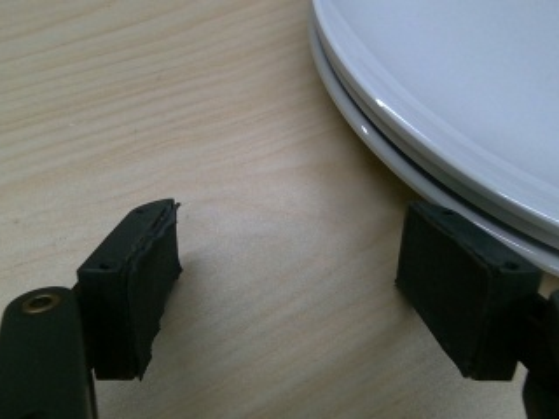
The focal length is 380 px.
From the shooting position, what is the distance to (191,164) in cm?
12.5

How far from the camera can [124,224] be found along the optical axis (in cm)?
7.9

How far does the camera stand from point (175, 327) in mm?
100

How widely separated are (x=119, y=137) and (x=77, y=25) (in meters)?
0.070

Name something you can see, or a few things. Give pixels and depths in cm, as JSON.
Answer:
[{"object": "plates", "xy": [500, 105], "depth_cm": 13.7}]

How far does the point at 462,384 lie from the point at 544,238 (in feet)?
0.134

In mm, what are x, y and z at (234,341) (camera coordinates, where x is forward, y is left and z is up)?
(98, 12, -34)

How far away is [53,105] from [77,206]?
0.047 m

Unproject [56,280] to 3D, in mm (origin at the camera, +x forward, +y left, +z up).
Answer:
(104, 63, -20)

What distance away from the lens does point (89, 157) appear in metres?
0.125

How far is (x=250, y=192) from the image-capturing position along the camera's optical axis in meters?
0.121

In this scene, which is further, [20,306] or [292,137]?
[292,137]

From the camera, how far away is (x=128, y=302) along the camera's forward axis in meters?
0.063

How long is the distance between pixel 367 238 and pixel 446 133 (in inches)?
1.42

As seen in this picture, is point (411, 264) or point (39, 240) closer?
point (411, 264)

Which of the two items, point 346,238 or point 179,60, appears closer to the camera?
point 346,238

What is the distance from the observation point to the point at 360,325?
102 millimetres

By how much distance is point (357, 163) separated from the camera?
12.9 centimetres
